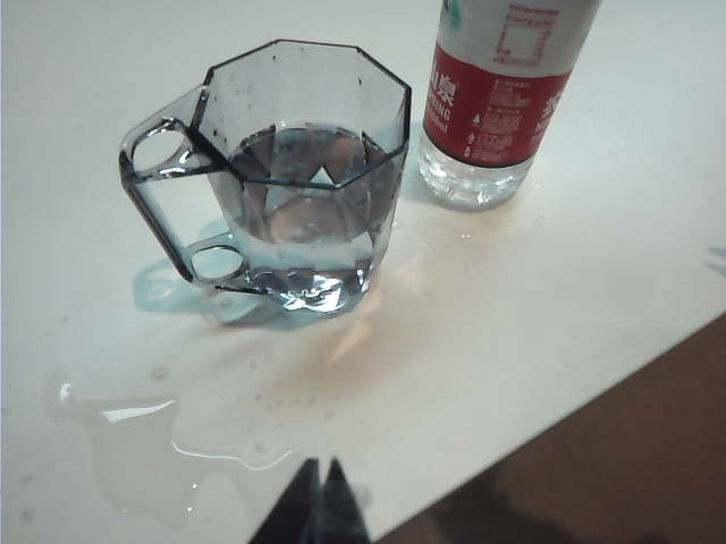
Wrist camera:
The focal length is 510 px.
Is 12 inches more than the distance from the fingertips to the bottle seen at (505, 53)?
yes
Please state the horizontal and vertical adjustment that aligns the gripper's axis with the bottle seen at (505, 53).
2.5 inches right; 2.2 inches up
